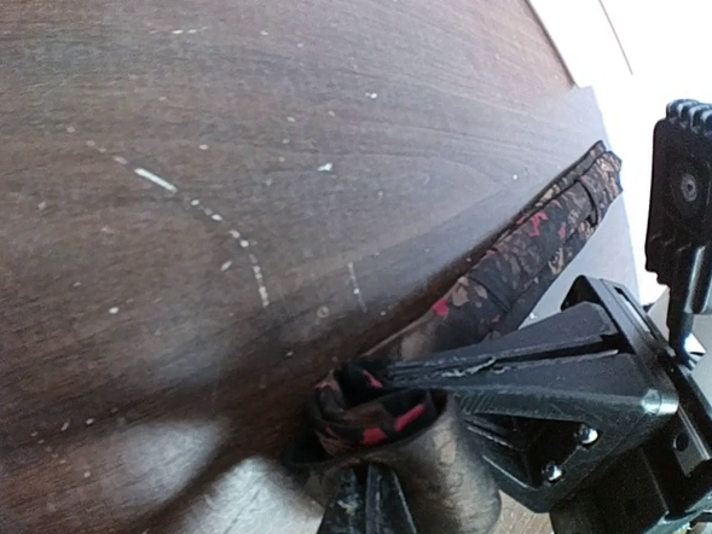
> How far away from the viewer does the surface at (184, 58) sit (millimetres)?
108 mm
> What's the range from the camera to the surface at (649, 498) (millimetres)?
89 mm
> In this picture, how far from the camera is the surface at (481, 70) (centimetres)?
24.4 cm
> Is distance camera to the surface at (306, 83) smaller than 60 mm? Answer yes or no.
no
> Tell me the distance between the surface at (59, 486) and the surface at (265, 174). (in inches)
4.2 in
